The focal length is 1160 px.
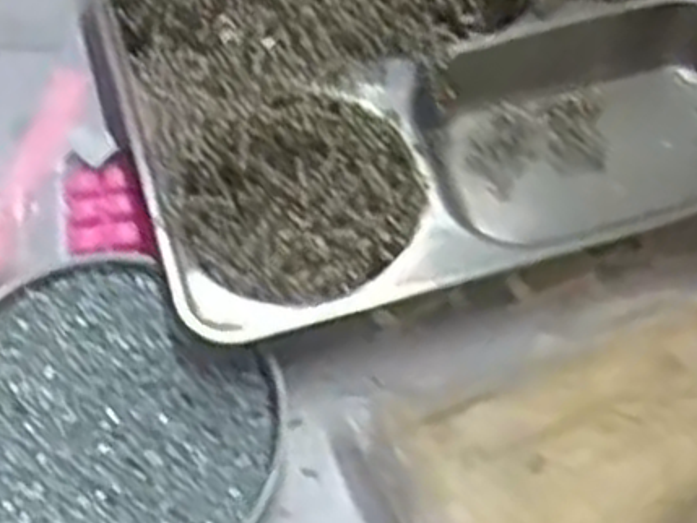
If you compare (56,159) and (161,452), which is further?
(56,159)

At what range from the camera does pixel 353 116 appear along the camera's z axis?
1.562ft

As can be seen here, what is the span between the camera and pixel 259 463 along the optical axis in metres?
0.45

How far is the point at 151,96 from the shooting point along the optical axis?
47.2 cm

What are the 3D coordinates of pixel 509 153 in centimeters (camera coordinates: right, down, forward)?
(7.0, -4.7, 51.0)

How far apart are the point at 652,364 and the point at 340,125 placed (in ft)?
0.51

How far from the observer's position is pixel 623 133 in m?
0.52

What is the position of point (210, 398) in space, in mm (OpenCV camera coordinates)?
(-54, 54, 454)

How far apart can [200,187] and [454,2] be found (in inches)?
5.45

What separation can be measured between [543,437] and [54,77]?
27.3 centimetres

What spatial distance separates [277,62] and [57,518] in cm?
19.8

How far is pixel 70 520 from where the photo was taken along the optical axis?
1.418 ft

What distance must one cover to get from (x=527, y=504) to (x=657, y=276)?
124mm

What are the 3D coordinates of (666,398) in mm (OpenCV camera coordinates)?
(122, 53, 446)

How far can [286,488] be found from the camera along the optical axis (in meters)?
0.45

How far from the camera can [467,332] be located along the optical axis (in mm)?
469

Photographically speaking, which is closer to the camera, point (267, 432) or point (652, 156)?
point (267, 432)

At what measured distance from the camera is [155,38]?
49.5 cm

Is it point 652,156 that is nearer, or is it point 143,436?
point 143,436

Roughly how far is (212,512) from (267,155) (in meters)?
0.14

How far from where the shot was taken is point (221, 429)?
451 millimetres
